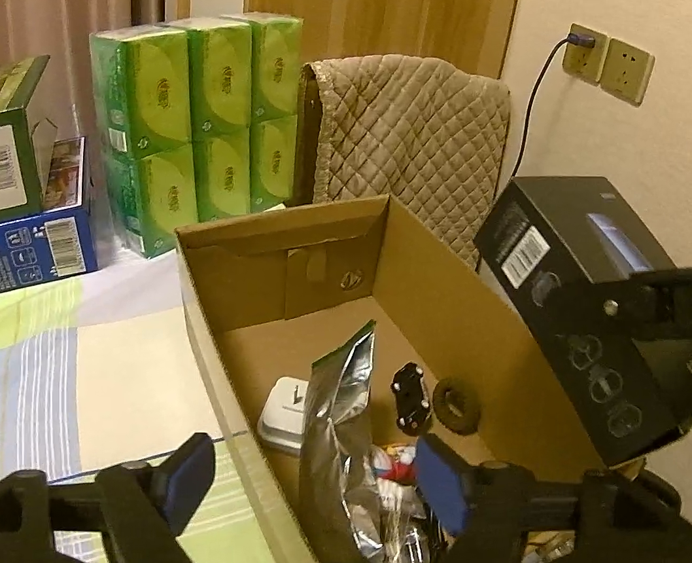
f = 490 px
distance camera to the small black toy car at (410, 390) (inches) = 16.6
the open cardboard box at (468, 302) → the shaver box at (592, 315) length (inches) = 9.1
camera range to the upright silver foil pouch at (341, 433) (inches) = 11.3
range the small black toy car at (410, 390) to the spot at pixel (193, 182) (inches) = 13.6
camera-to-spot at pixel (198, 21) distance (inches) = 19.7
measured depth of the shaver box at (592, 315) (inches) = 6.5
